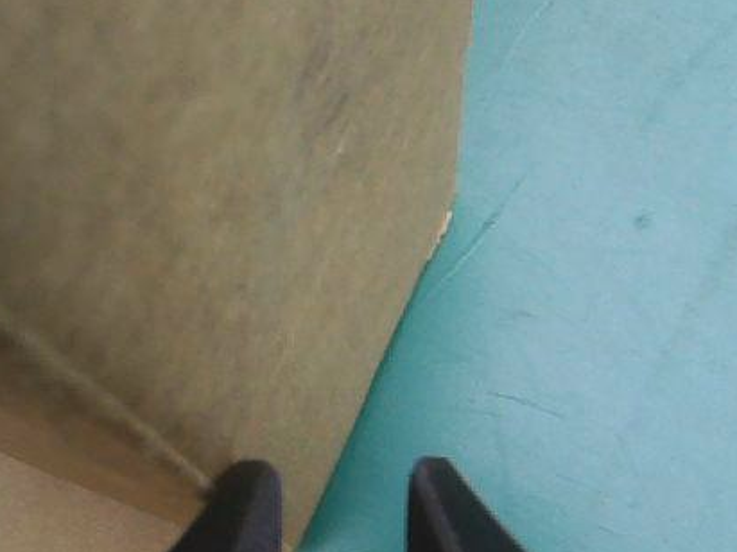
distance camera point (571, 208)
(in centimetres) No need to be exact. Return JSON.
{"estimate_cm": 23}
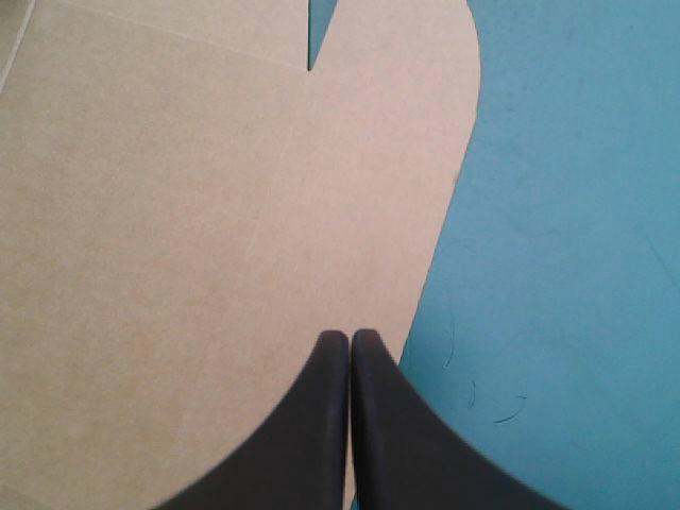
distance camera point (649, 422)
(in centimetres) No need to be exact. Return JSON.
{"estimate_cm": 27}
